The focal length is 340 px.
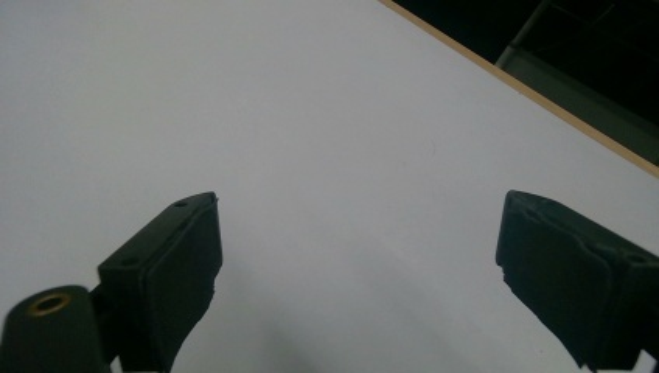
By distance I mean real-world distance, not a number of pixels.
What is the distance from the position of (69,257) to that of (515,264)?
158mm

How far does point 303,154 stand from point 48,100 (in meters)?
0.141

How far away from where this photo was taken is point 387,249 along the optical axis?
0.183m

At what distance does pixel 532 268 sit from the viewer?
0.266ft

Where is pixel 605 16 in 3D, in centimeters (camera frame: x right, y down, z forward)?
(115.6, -71.0, 140.4)

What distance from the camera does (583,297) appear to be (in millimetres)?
67

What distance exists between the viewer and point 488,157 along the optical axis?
0.275 meters

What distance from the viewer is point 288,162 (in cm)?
20.3

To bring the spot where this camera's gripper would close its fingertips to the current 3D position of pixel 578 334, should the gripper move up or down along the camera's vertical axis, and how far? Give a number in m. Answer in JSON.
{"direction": "down", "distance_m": 0.024}

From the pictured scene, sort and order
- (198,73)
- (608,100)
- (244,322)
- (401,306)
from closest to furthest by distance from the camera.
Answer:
(244,322) < (401,306) < (198,73) < (608,100)

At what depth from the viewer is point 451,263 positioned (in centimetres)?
19.0

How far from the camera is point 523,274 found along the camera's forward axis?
84 millimetres

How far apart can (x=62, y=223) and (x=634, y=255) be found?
18.5cm

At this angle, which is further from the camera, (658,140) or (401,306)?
(658,140)

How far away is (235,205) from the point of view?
17.2cm

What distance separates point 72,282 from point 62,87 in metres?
0.121

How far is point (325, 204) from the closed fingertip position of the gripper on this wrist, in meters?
0.079

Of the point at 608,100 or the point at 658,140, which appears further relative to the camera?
the point at 608,100

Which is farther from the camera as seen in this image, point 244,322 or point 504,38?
point 504,38

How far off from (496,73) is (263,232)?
42.8 centimetres

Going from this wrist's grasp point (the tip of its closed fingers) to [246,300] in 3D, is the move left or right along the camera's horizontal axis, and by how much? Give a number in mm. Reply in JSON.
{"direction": "left", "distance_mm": 44}

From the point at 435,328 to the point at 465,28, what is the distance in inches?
77.52

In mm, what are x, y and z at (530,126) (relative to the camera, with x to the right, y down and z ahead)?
(202, -60, 336)

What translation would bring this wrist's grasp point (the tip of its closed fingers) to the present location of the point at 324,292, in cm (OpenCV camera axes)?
(-1.1, 4.3, 4.3)

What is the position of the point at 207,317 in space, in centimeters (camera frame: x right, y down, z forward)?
(-4.8, 5.2, 13.4)

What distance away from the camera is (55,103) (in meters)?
0.179

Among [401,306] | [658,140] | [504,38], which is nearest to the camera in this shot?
[401,306]
